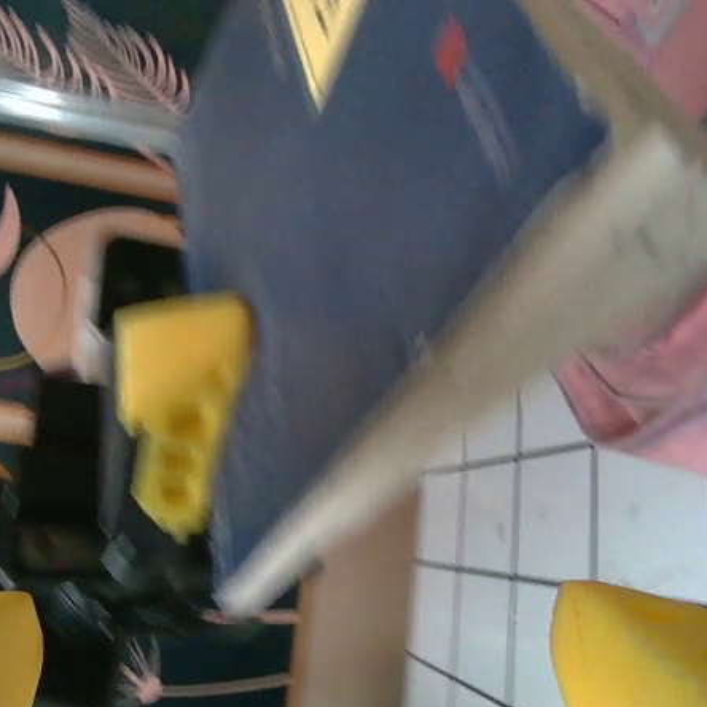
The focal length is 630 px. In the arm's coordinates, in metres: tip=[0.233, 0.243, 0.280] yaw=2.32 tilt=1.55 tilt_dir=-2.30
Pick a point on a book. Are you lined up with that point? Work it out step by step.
Book: pixel (373, 207)
Spot straight below the gripper: right of the image
Error right in the image ≈ 0.052 m (measured parallel to the ground, though from here the point appears left of the landing spot)
Error up in the image ≈ 0.037 m
Image right, in the arm's axes = (cos(yaw), sin(yaw)) = (cos(2.32), sin(2.32)) = (-0.681, 0.732)
Image up, in the arm's axes = (-sin(yaw), cos(yaw)) = (-0.732, -0.681)
Move = error right * image right + error up * image up = 0.052 * (-0.681, 0.732) + 0.037 * (-0.732, -0.681) = (-0.062, 0.013) m
Goal = tip + move = (0.233, 0.243) + (-0.062, 0.013) = (0.171, 0.256) m
Length of the move = sqrt((-0.062)^2 + 0.013^2) = 0.063 m
Lined up (within 0.02 m)? 0.063 >= 0.02, so no
